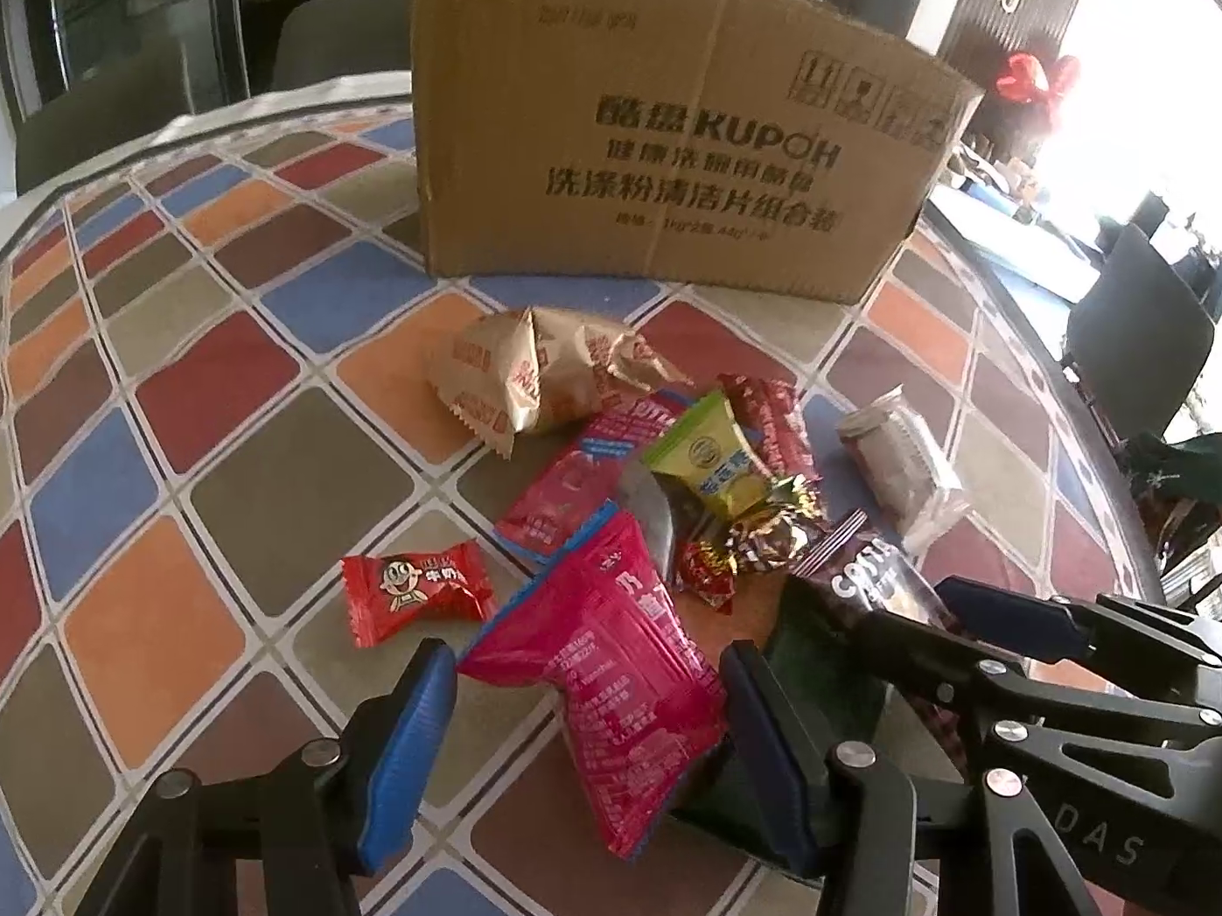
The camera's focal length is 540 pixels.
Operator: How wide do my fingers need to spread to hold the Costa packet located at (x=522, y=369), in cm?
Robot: 3.9 cm
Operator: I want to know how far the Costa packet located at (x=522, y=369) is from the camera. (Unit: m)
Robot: 0.154 m
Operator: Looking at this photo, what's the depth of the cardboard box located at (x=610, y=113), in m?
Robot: 0.156 m
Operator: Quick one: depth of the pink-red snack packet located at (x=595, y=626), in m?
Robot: 0.115 m
